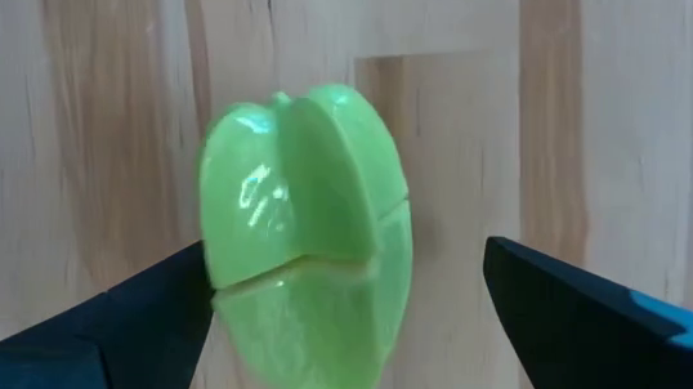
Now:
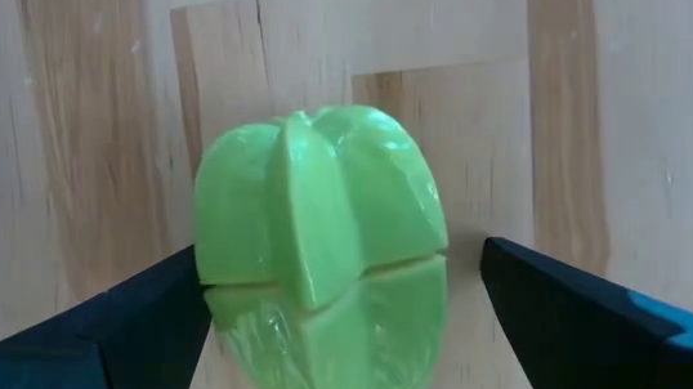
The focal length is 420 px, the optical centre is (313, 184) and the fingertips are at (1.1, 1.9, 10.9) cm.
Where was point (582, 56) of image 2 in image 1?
[568, 51]
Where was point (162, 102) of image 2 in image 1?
[174, 80]
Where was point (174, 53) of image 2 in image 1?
[187, 34]
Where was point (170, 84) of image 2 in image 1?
[183, 63]
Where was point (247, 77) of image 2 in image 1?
[257, 59]
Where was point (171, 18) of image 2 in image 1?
[185, 0]
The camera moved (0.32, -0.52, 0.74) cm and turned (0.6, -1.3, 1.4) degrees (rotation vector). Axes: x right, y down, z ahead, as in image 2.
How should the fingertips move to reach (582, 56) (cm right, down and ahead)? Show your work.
Match in image 1: (568, 51)
Lens distortion: small
With the camera's turn undone = (568, 51) rotated by (-0.6, 1.3, -1.4) degrees = (577, 48)
Parallax in y = 48 - 56 = -8 px, too small to triangulate
Estimated depth: about 10.1 cm
Right of the camera = (x - centre x) * depth / focal length = (582 - 313) * 10.1 / 420 = 6.5 cm
Down from the camera = (y - centre y) * depth / focal length = (56 - 184) * 10.1 / 420 = -3.1 cm
From the fingertips = (right, down, depth) - fingertips = (6.5, -3.1, 10.1) - (1.1, 1.9, 10.9) = (5.4, -5.0, -0.8) cm
Between the fingers? no
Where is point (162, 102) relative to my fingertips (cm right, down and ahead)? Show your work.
Match in image 1: (174, 80)
Lens distortion: small
With the camera's turn undone = (174, 80) rotated by (-0.6, 1.3, -1.4) degrees = (182, 89)
Parallax in x = 182 - 162 = 20 px
Pixels from centre = 182 - 313 = -131 px
Depth = (focal length * move right - pixels from centre * move ahead) / parallax = (420 * 0.32 - (-131) * 0.74) / 20 = (134.4 - (-96.94)) / 20 = 231.34 / 20 = 11.6 cm
Right of the camera = (x - centre x) * depth / focal length = (162 - 313) * 11.6 / 420 = -4.2 cm
Down from the camera = (y - centre y) * depth / focal length = (102 - 184) * 11.6 / 420 = -2.3 cm
From the fingertips = (right, down, depth) - fingertips = (-4.2, -2.3, 11.6) - (1.1, 1.9, 10.9) = (-5.3, -4.2, 0.7) cm
Between the fingers? no
